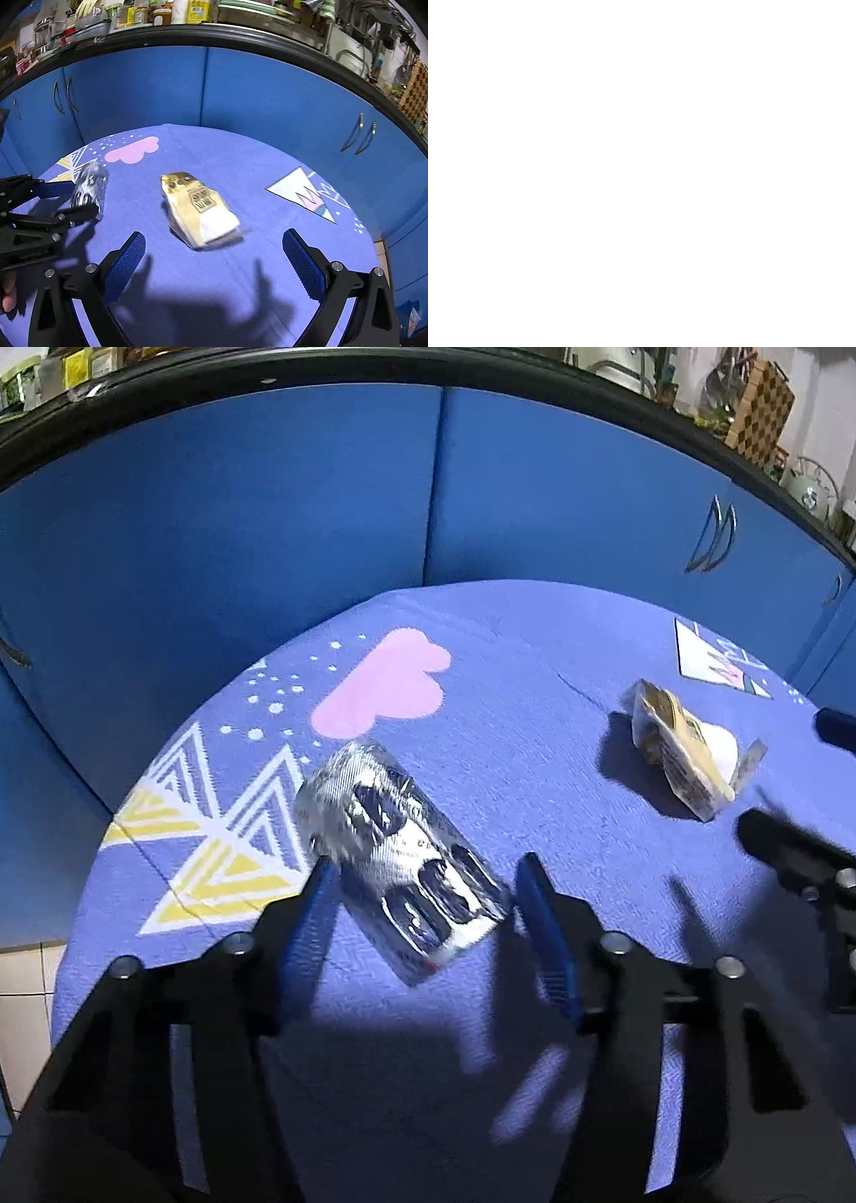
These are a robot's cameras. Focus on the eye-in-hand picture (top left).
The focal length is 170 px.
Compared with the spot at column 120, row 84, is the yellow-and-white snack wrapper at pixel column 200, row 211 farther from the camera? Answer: No.
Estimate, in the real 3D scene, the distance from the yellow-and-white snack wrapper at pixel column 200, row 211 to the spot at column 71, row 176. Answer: Roughly 19.8 cm.
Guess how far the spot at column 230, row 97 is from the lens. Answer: Roughly 30.2 cm.
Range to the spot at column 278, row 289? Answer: Roughly 12.9 cm.
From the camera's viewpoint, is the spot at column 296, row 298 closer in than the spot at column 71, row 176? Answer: Yes.
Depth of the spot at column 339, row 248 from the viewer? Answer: Roughly 16.3 cm.
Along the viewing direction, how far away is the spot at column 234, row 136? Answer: Roughly 29.1 cm.
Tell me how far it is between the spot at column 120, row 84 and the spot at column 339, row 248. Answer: Roughly 48.0 cm.
